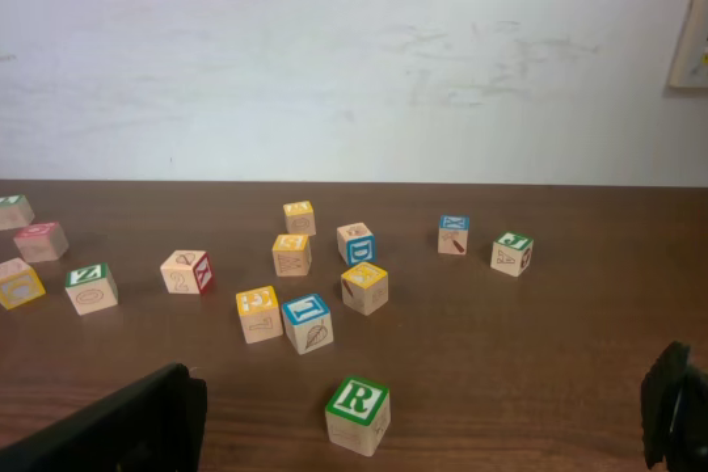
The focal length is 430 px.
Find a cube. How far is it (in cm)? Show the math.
Pixel: (363, 281)
Edges: (364, 262), (364, 314)
Apparent size = 314 - 262 = 52 px
Physical size ≈ 4.5 cm
Depth = focal length × physical size / apparent size = 430 × 4.5 / 52 = 37.2 cm
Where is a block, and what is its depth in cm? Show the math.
Pixel: (358, 412)
Edges: (345, 447), (371, 382)
Apparent size = √((371 - 345)² + (447 - 382)²) = 70 px
Physical size ≈ 4.2 cm
Depth = focal length × physical size / apparent size = 430 × 4.2 / 70 = 25.8 cm
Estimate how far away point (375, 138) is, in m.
0.59
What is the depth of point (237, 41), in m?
0.53
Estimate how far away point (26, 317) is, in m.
0.37
